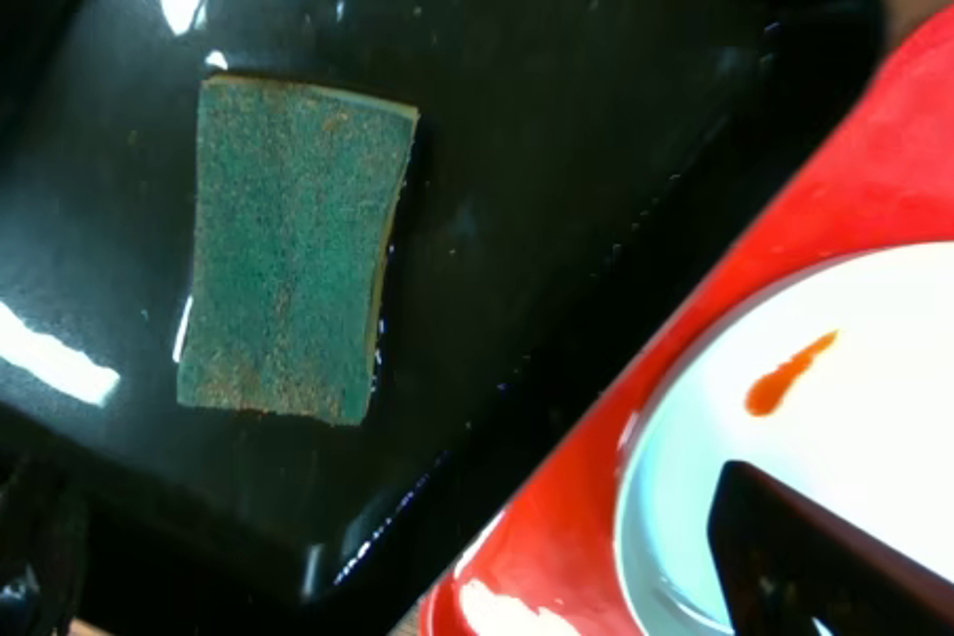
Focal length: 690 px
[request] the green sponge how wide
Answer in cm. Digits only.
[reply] 5.1
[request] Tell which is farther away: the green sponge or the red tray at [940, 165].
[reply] red tray
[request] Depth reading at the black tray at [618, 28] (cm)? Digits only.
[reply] 19.7
